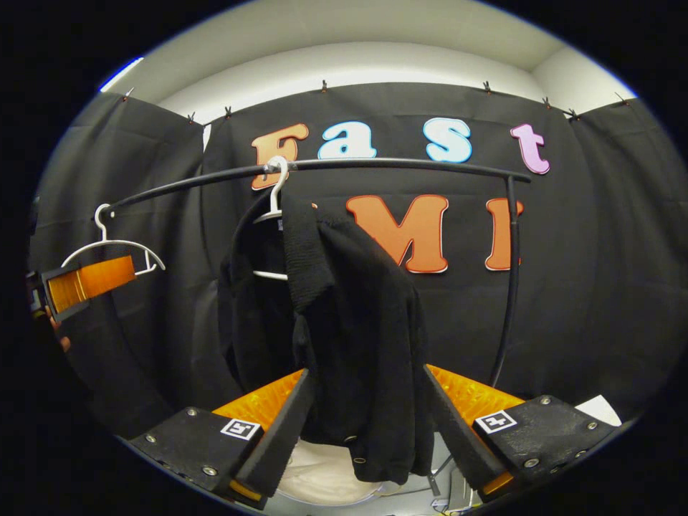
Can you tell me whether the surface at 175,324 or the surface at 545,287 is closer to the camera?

the surface at 545,287

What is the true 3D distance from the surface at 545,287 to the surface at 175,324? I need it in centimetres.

176.3 centimetres

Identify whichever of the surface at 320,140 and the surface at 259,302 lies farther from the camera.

the surface at 320,140

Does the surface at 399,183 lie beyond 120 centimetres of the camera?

no

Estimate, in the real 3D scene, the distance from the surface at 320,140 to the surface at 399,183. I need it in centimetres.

41.8 centimetres

